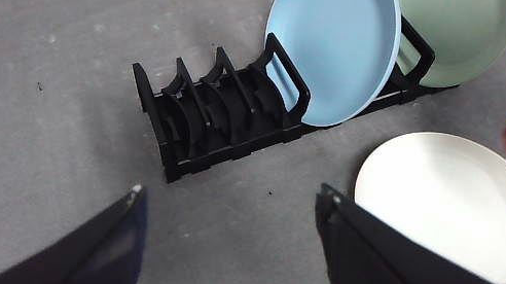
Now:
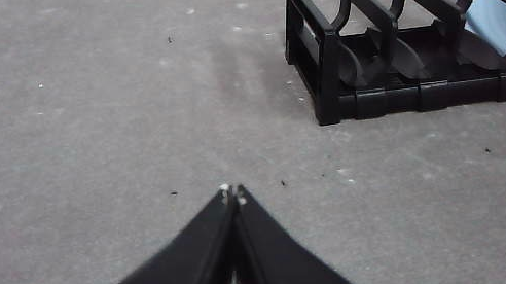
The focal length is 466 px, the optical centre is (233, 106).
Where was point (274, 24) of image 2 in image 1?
[129, 56]
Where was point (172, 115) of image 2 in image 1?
[58, 186]
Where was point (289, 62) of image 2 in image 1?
[144, 109]
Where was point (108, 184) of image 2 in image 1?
hidden
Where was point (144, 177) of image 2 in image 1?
hidden
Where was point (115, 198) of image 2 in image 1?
hidden
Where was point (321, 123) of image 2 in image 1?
[168, 181]
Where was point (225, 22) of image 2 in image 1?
[86, 55]
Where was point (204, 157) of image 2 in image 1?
hidden
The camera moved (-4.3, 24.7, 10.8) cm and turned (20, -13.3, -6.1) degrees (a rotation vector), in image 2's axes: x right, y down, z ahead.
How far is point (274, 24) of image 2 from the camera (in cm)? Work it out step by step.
In image 1: (129, 56)
Lens distortion: small
Corrected for the turn = (129, 56) rotated by (-20, 13.3, 6.1) degrees = (236, 216)
Parallax in y = 216 - 24 = 192 px
Pixels from centre = 216 - 106 = 110 px
Depth = (focal length * move down - pixels from centre * move ahead) / parallax = (466 * 24.7 - 110 * 10.8) / 192 = (11510.2 - 1188) / 192 = 10322.2 / 192 = 53.8 cm
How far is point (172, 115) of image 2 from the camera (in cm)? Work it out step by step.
In image 1: (58, 186)
Lens distortion: small
Corrected for the turn = (58, 186) rotated by (-20, 13.3, 6.1) degrees = (144, 345)
Parallax in y = 345 - 115 = 230 px
Pixels from centre = 345 - 106 = 239 px
Depth = (focal length * move down - pixels from centre * move ahead) / parallax = (466 * 24.7 - 239 * 10.8) / 230 = (11510.2 - 2581.2) / 230 = 8929 / 230 = 38.8 cm
